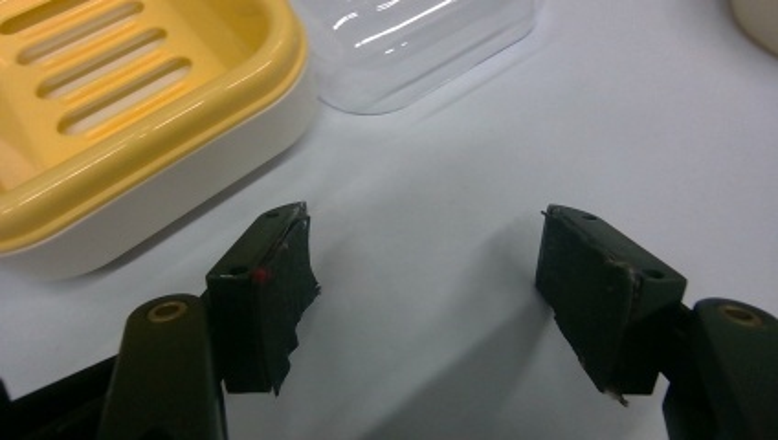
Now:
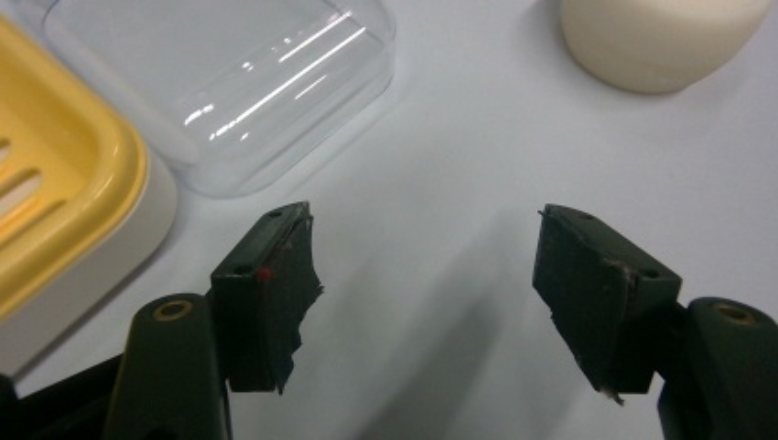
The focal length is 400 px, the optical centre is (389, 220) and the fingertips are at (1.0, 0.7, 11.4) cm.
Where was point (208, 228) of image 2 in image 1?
[336, 138]
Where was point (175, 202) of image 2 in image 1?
[314, 104]
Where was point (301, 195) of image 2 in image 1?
[420, 129]
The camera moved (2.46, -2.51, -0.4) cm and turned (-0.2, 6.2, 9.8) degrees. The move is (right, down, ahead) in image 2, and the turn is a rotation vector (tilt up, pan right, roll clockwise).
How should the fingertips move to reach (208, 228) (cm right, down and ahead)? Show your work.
In image 1: (336, 138)
Lens distortion: small
Without the rotation = (336, 138) rotated by (0.2, -6.2, -9.8) degrees = (278, 149)
Parallax in y = 149 − 228 = -79 px
Pixels from centre = 149 − 220 = -71 px
Depth = (focal length × move down − pixels from centre × move ahead) / parallax = (400 × (-2.51) − (-71) × (-0.4)) / (-79) = (-1004 − 28.4) / (-79) = -1032.4 / (-79) = 13.1 cm
Right of the camera = (x − centre x) × depth / focal length = (208 − 389) × 13.1 / 400 = -5.9 cm
Down from the camera = (y − centre y) × depth / focal length = (228 − 220) × 13.1 / 400 = 0.3 cm
Offset = (right, down, depth) − fingertips = (-5.9, 0.3, 13.1) − (1.0, 0.7, 11.4) = (-6.9, -0.4, 1.7) cm
Between the fingers? no
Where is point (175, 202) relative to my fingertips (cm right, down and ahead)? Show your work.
In image 1: (314, 104)
Lens distortion: small
Without the rotation = (314, 104) rotated by (0.2, -6.2, -9.8) degrees = (249, 118)
Parallax in y = 118 − 202 = -84 px
Pixels from centre = 118 − 220 = -102 px
Depth = (focal length × move down − pixels from centre × move ahead) / parallax = (400 × (-2.51) − (-102) × (-0.4)) / (-84) = (-1004 − 40.8) / (-84) = -1044.8 / (-84) = 12.4 cm
Right of the camera = (x − centre x) × depth / focal length = (175 − 389) × 12.4 / 400 = -6.6 cm
Down from the camera = (y − centre y) × depth / focal length = (202 − 220) × 12.4 / 400 = -0.6 cm
Offset = (right, down, depth) − fingertips = (-6.6, -0.6, 12.4) − (1.0, 0.7, 11.4) = (-7.6, -1.3, 1.0) cm
Between the fingers? no
